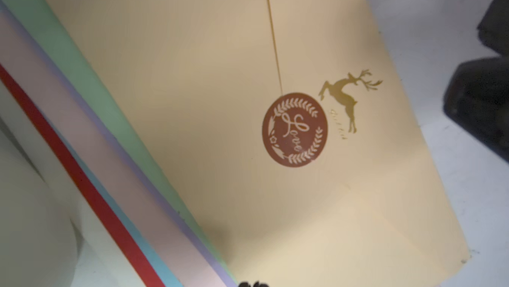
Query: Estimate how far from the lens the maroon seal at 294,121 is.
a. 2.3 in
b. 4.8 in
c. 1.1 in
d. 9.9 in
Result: b. 4.8 in
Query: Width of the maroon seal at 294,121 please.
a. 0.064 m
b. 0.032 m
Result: b. 0.032 m
